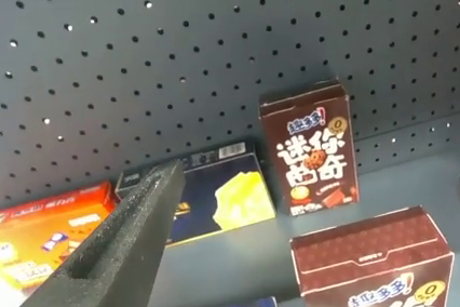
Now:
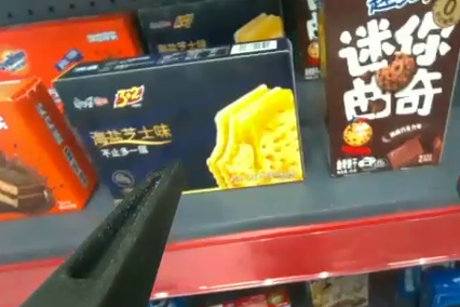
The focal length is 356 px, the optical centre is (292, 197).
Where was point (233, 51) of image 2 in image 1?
out of view
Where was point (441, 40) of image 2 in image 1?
out of view
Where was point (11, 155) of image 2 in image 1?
out of view
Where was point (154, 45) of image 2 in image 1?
hidden
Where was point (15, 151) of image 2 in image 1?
out of view
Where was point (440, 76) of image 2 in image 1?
out of view
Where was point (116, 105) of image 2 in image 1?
out of view
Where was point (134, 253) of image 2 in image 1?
on the gripper
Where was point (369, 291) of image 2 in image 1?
out of view
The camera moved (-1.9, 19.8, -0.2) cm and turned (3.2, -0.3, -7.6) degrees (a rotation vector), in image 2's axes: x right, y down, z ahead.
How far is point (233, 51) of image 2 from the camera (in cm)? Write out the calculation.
In image 1: out of view, so can't triangulate
Estimated depth ~ 23.2 cm
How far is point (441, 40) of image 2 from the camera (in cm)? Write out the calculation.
In image 1: out of view, so can't triangulate
Estimated depth ~ 22.9 cm
